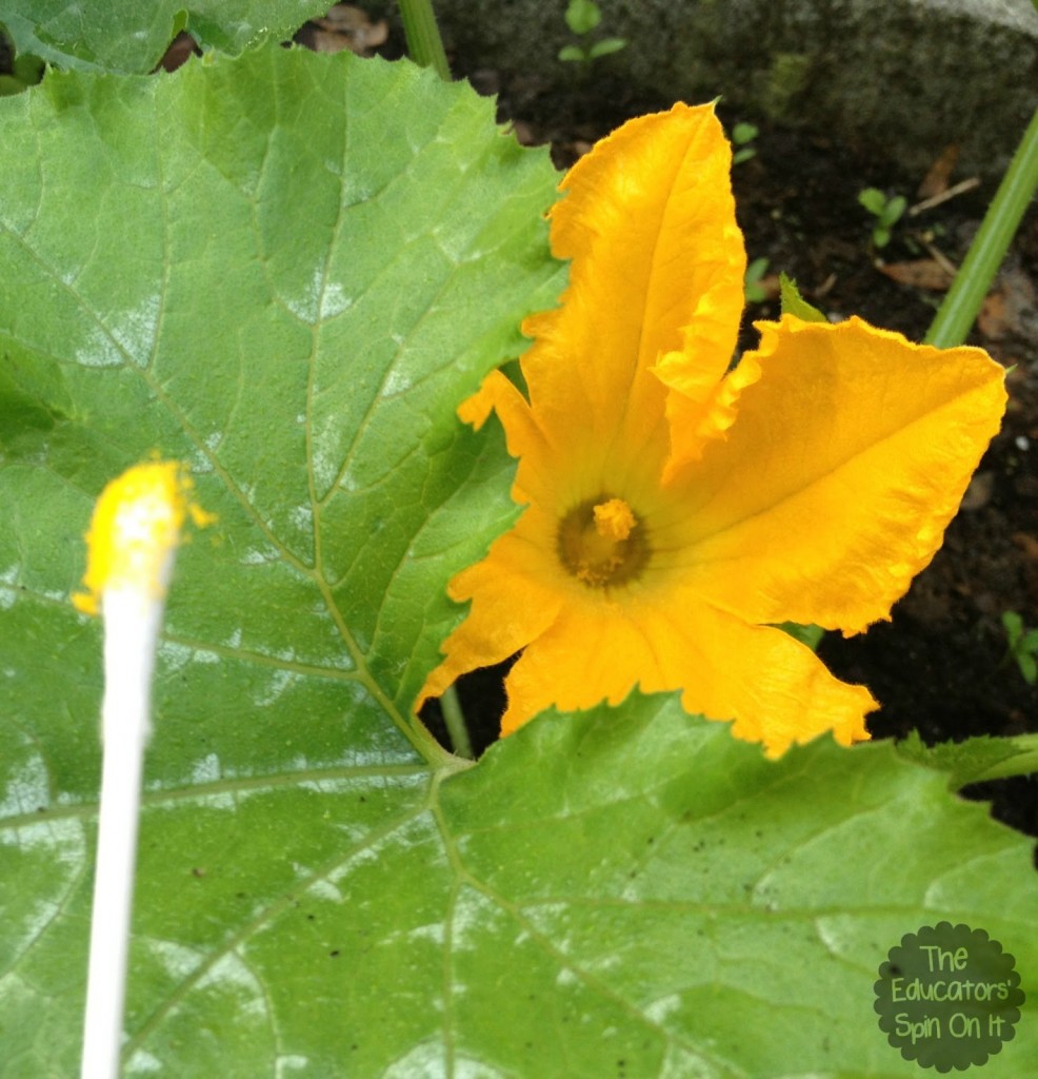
Operator: Work out how far the flower petal located at <685, 664> is from the camera's viewpoint. Reply in plain English.
Robot: That's 39.8 centimeters.
Operator: Check whether the yellow squash blossom measures more than 6 centimeters from side to side. (Y/N)
Robot: Y
Operator: Please work out how wide the flower center is. Reply in plain English.
Robot: My estimate is 1.9 centimeters.
Operator: What's the length of the vector from the yellow squash blossom located at <705, 466> to the flower center located at <602, 543>? Reply in plain English.
Robot: Somewhere around 3.1 centimeters.
